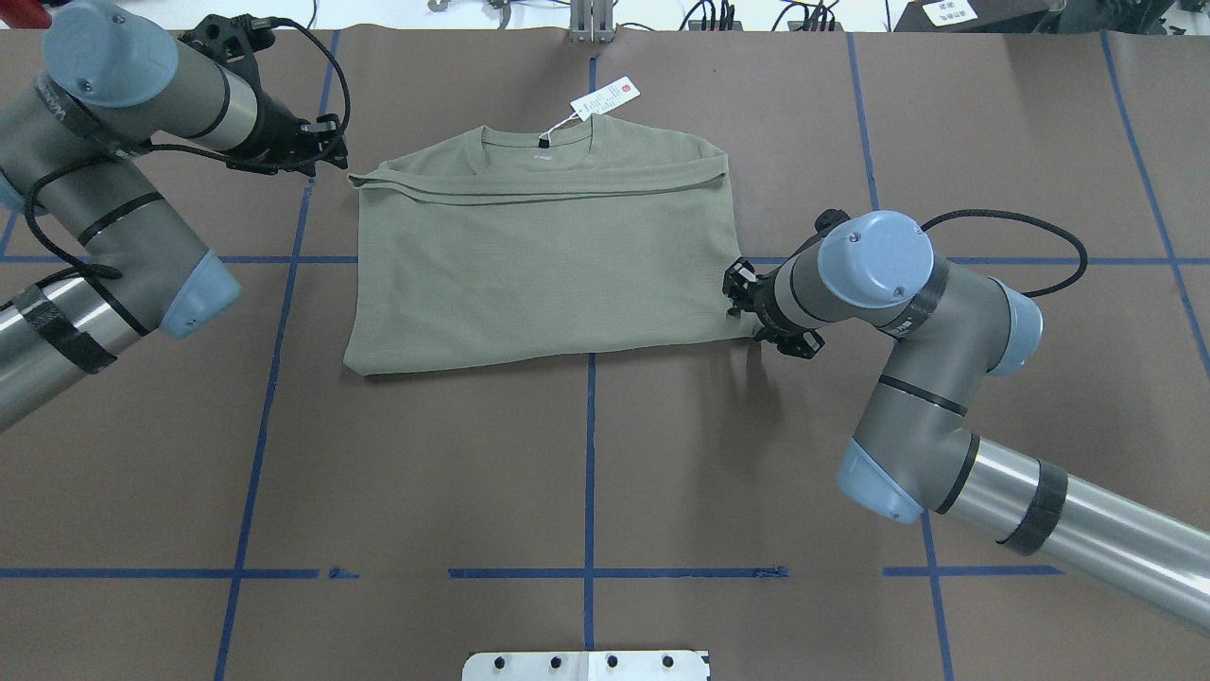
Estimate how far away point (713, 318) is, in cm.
84.0
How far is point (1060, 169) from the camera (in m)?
0.963
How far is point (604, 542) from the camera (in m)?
0.767
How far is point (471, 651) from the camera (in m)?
0.721
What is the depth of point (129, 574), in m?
0.751
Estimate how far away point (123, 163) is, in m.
0.551
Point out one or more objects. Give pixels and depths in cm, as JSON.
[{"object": "red object at corner", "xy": [18, 14], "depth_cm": 111.9}, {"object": "metal clamp bracket", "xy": [504, 7], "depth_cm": 118.9}, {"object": "aluminium frame post", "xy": [590, 21], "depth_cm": 99.1}]
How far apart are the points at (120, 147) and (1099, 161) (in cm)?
120.2
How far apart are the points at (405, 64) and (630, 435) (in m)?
0.671
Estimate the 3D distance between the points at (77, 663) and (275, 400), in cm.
33.4
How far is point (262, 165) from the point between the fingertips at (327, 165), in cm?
14.0
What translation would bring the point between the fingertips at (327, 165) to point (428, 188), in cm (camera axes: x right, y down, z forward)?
9.5, 0.4, 10.8
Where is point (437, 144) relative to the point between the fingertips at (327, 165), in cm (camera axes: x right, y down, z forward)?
9.7, -6.9, 14.7
